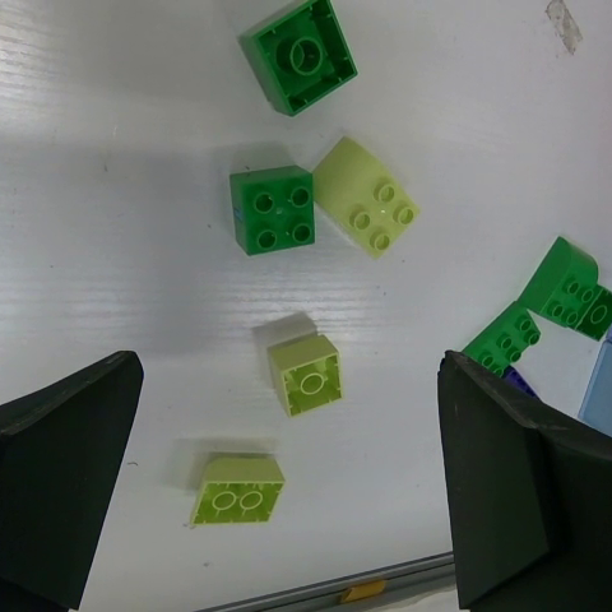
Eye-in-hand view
1. Please report the distance between the fingertips and the dark green lego at (298,56). Give it in centimetres. Reply in plain English.
Distance from the fingertips to the dark green lego at (298,56): 11.9 cm.
2. Please report the distance between the fingertips and the lime brick at (358,191). Give it in centimetres. Reply in plain English.
Distance from the fingertips to the lime brick at (358,191): 10.6 cm.
